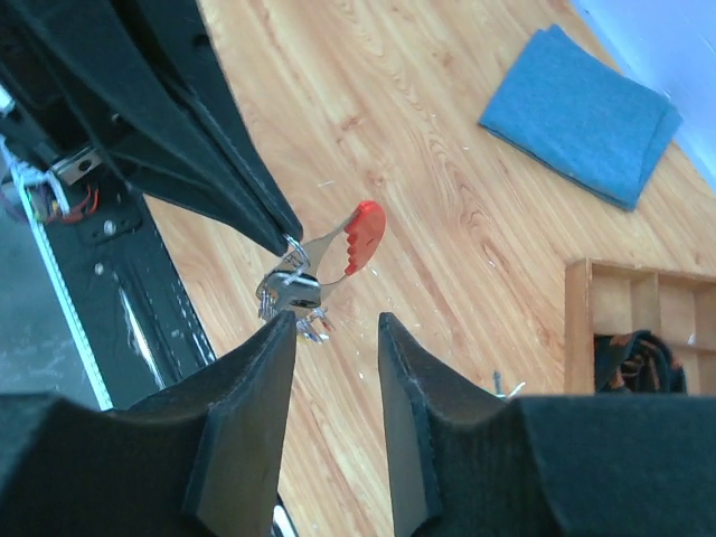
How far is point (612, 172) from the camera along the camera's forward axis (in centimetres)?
57.7

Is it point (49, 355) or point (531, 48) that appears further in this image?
point (531, 48)

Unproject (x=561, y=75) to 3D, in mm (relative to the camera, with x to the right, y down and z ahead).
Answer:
(299, -275, 625)

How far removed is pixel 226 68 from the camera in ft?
1.965

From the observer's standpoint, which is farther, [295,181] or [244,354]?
[295,181]

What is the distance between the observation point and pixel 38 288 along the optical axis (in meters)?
0.498

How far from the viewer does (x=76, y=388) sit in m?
0.473

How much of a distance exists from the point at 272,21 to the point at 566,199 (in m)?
0.487

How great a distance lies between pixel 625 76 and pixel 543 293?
385mm

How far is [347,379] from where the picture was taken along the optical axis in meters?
0.503

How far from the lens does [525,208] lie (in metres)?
0.581

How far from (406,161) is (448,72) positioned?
16.3 centimetres

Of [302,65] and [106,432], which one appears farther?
[302,65]

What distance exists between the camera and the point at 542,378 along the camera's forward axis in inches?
20.58

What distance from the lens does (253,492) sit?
0.087 metres

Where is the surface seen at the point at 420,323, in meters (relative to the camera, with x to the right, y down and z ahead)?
(0.079, 0.071, 0.528)

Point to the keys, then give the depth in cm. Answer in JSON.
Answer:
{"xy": [289, 295], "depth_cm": 19.7}

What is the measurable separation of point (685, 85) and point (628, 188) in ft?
0.633
